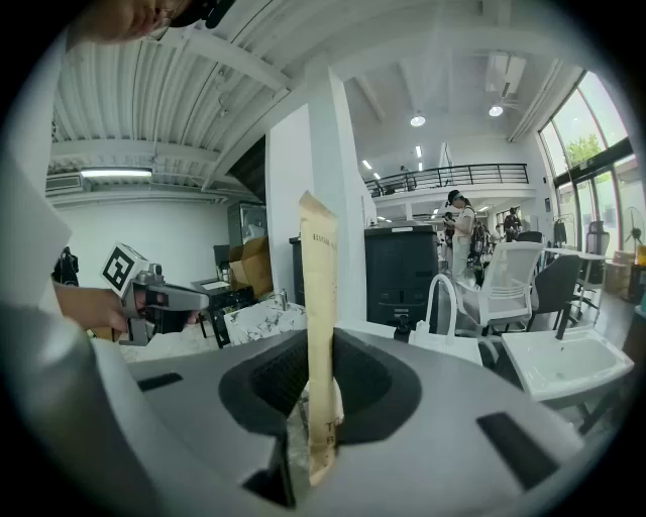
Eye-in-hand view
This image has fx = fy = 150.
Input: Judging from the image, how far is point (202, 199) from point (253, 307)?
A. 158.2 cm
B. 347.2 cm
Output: B
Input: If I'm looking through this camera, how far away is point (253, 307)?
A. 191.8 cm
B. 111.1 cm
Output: B
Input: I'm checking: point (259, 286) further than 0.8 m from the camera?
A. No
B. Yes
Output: B
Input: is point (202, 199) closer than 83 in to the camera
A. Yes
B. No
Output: B
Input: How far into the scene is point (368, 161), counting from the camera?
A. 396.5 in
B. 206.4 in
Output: B
